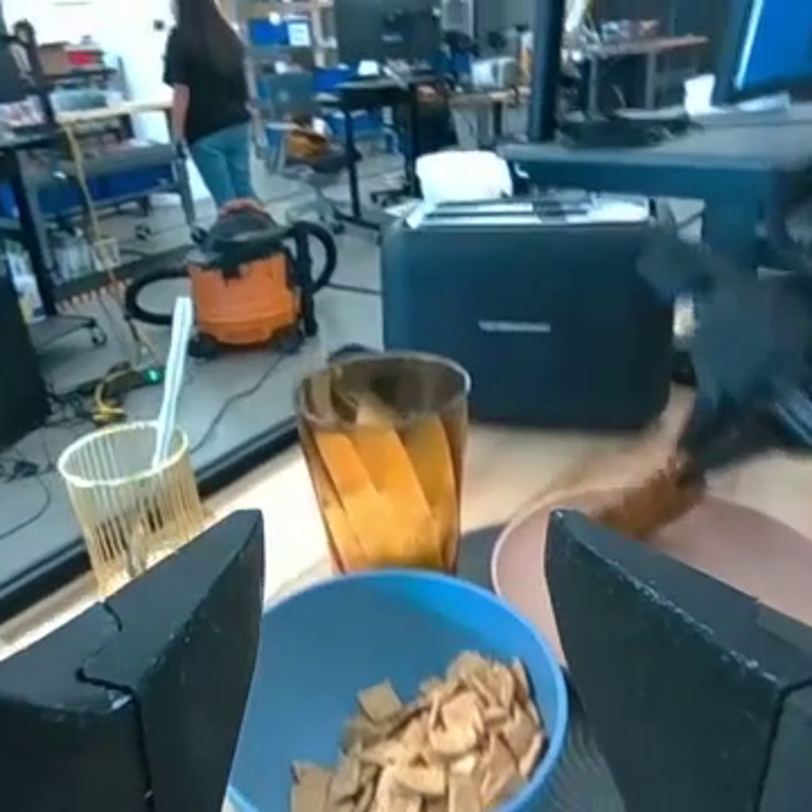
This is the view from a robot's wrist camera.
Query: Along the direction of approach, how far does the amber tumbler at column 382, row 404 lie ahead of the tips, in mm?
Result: Something like 293 millimeters.
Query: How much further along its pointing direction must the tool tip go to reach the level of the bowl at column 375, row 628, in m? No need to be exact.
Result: Approx. 0.22 meters.
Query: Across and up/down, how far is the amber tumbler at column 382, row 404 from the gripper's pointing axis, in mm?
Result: Move the gripper 12 millimeters right and 81 millimeters down.
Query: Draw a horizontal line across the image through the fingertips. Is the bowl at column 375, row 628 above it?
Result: No.
